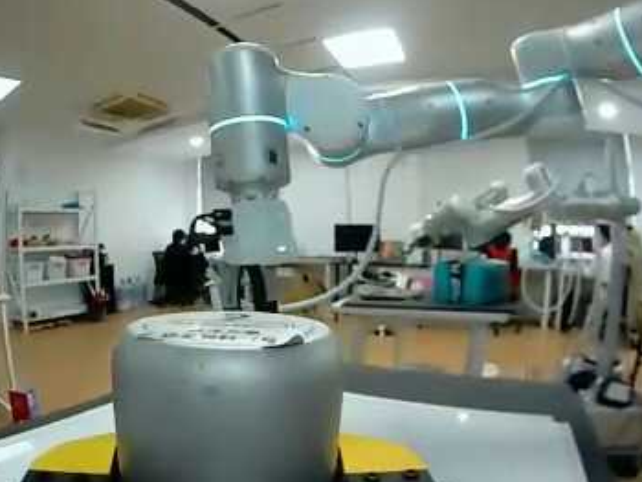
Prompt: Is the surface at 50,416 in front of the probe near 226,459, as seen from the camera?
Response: No.

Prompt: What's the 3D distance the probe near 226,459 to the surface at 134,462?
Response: 22 millimetres.

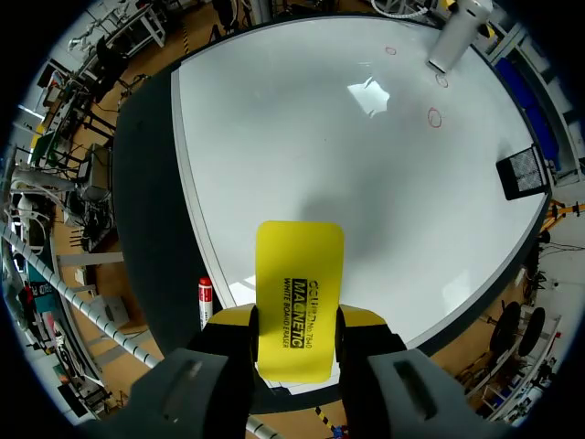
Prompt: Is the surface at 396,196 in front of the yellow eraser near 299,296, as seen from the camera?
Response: No.

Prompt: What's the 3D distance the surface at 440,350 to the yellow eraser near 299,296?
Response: 272 millimetres.

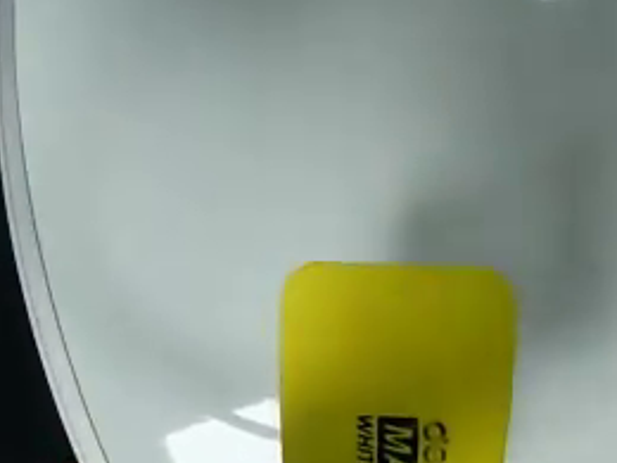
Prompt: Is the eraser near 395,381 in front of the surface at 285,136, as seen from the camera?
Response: Yes.

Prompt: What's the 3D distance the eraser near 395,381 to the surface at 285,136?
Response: 146 millimetres.

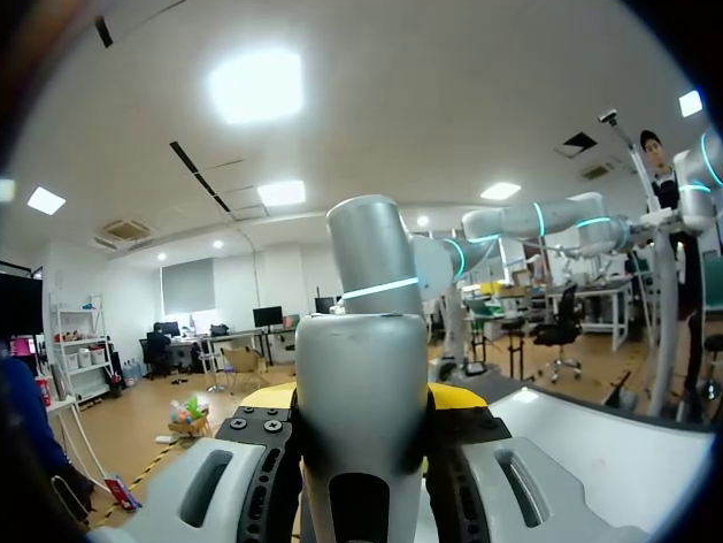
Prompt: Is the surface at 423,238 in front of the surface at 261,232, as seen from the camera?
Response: Yes.

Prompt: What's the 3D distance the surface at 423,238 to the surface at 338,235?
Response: 136 millimetres.

